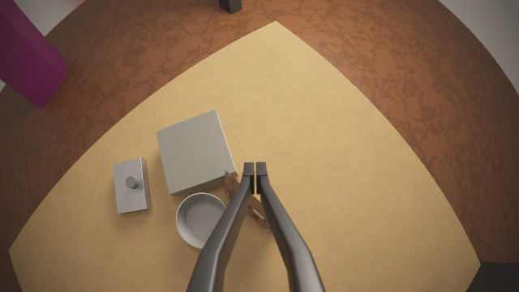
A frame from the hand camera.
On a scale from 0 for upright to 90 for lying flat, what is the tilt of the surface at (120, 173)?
90°.
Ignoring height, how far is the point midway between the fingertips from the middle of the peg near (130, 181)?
23.2 cm.
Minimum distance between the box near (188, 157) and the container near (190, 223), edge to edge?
1.3 cm.
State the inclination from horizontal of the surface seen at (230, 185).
75°.
